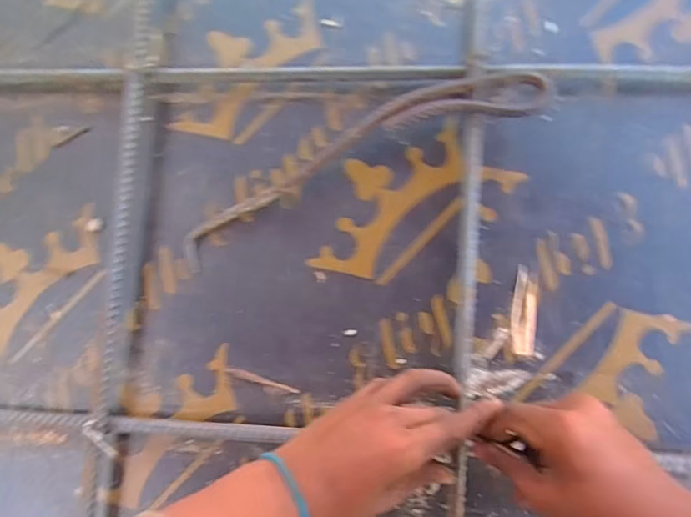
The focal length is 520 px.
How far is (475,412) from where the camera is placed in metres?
0.353

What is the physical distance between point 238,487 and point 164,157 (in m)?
0.295

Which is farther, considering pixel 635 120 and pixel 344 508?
pixel 635 120

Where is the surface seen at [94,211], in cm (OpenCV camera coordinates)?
(-22.7, -4.3, 47.4)

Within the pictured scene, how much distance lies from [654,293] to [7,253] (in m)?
0.559

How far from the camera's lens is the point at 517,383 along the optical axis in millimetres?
427

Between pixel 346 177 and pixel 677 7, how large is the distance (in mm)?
310

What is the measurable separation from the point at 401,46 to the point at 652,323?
313 millimetres

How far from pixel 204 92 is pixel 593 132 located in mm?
337

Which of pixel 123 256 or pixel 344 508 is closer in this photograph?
pixel 344 508

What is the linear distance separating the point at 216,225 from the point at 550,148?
0.290 meters

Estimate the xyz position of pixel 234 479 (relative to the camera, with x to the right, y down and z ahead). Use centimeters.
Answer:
(-6.6, 13.3, 31.5)

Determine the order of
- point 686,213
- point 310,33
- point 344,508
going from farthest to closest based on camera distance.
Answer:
point 310,33 → point 686,213 → point 344,508

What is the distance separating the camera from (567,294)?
430 mm

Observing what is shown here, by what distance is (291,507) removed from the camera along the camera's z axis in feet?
1.030

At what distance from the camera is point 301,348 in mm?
441

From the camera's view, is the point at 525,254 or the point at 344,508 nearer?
the point at 344,508

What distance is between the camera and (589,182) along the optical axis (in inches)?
17.09

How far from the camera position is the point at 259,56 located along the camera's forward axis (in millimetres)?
472

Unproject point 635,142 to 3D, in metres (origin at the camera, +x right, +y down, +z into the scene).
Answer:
(0.239, -0.096, 0.432)

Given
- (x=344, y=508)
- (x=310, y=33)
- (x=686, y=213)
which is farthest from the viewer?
(x=310, y=33)

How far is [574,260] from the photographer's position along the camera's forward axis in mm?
431

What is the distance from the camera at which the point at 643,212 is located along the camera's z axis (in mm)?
426
